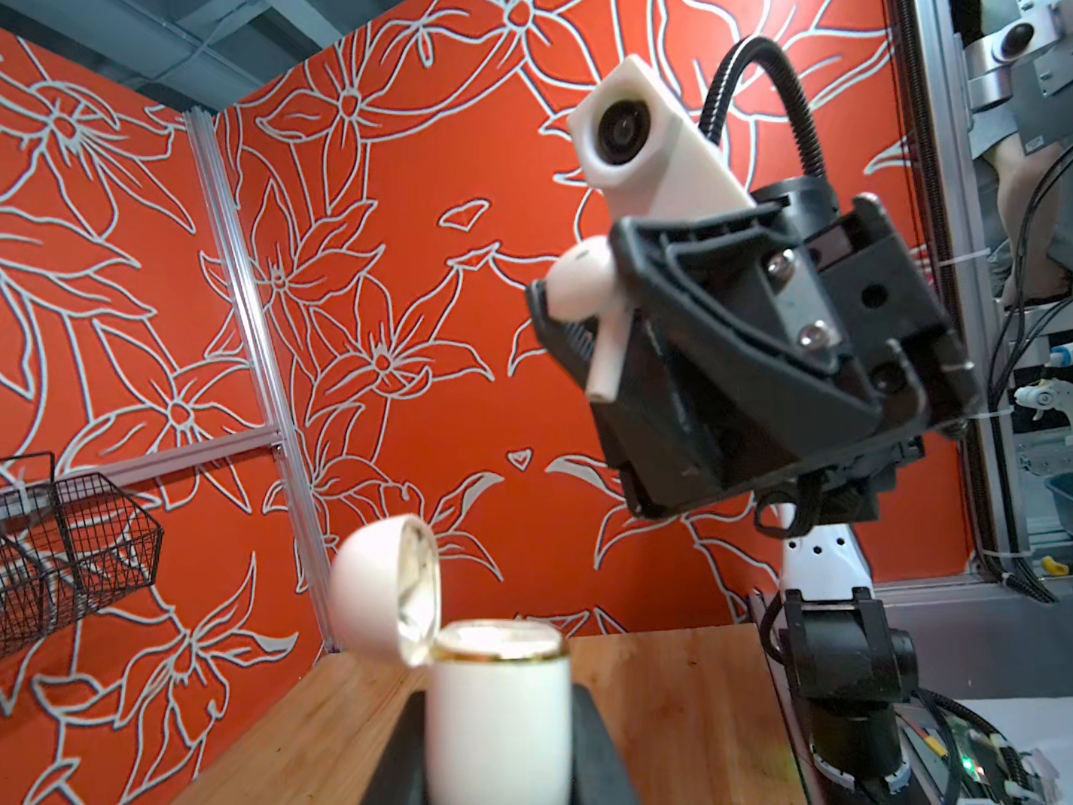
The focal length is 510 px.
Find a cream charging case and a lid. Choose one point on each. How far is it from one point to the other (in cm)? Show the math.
Cream charging case: pixel (498, 697), depth ≈ 7.0 cm
Lid: pixel (388, 559), depth ≈ 8.2 cm
Difference in the image plane ≈ 2.3 cm
Depth difference = 8.2 - 7.0 = 1.2 cm
Straight-line distance = √(difference in the image plane² + depth difference²) = √(2.3² + 1.2²) = 2.6 cm
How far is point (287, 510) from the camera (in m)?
0.942
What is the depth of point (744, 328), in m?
0.110
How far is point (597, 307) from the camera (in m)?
0.104
